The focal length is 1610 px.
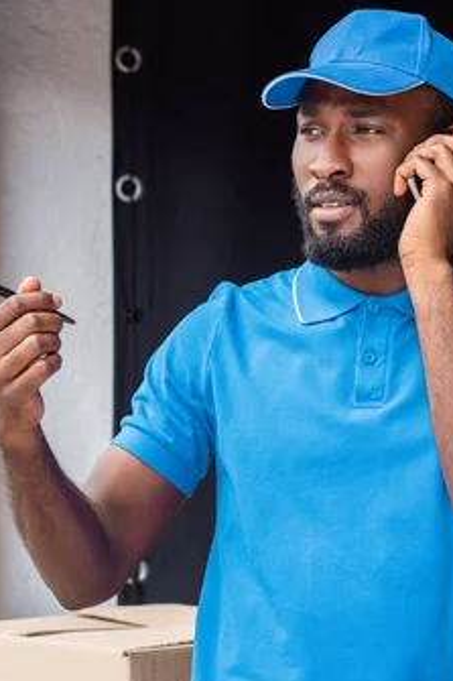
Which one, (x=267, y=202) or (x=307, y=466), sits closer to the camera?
(x=307, y=466)

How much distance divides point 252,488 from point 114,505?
0.58 feet

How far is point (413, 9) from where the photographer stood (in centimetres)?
279

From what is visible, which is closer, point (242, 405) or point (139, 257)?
point (242, 405)

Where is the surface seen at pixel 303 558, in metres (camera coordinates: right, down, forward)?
(0.07, 0.18, 1.36)

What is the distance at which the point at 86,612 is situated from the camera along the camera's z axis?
6.52 feet

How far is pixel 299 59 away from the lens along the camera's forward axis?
276 cm

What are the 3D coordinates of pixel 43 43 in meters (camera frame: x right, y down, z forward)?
(-0.31, -0.51, 2.79)

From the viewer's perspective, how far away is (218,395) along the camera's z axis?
58.4 inches

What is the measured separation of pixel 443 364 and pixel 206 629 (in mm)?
321

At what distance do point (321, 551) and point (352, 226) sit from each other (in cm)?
32

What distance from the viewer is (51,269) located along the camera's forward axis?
9.07ft

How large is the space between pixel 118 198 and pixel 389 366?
138 centimetres

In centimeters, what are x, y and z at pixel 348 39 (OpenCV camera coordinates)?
(12, -28, 154)

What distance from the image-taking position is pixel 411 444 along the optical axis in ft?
4.50

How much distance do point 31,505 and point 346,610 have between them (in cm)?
30

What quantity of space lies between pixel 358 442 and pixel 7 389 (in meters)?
0.30

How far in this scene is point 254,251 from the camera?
274 cm

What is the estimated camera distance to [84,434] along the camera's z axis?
276cm

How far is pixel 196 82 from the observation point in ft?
9.05

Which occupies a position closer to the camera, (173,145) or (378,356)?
(378,356)
